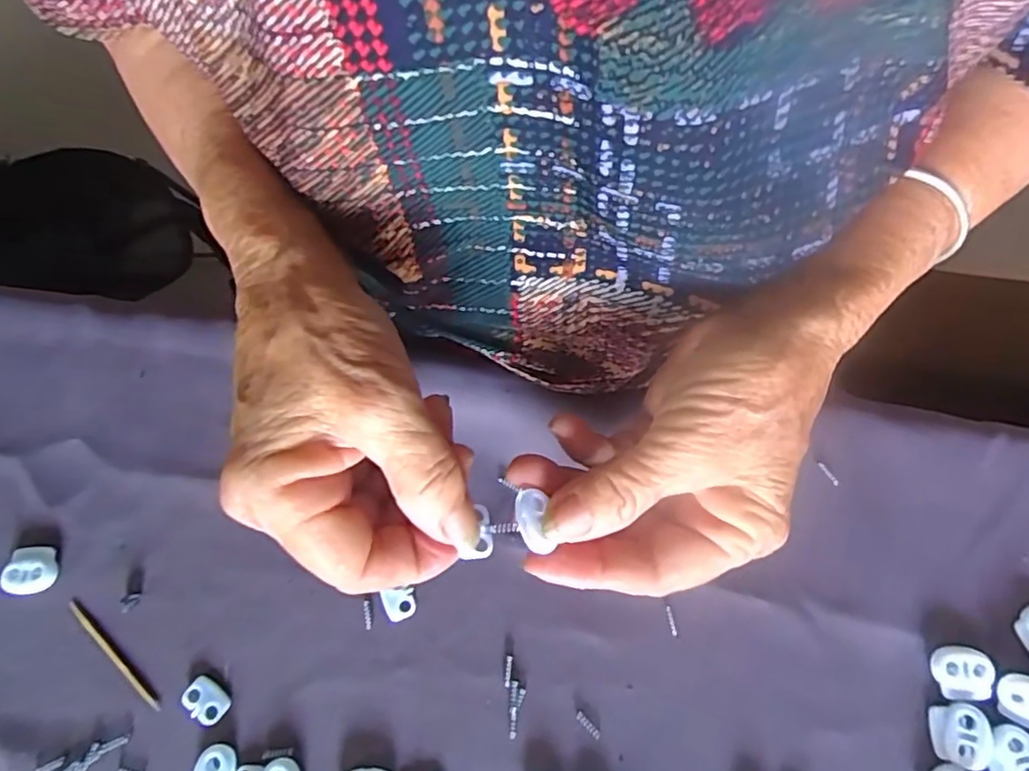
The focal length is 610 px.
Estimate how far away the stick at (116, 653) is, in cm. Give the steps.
Opposite edges: (69, 601), (160, 709)
Actual span ≈ 5.9 cm
Span in the image = √((160 − 69)² + (709 − 601)²) = 141 px
Distance = focal length × actual span / span in the image = 610 × 5.9 / 141 = 25.5 cm
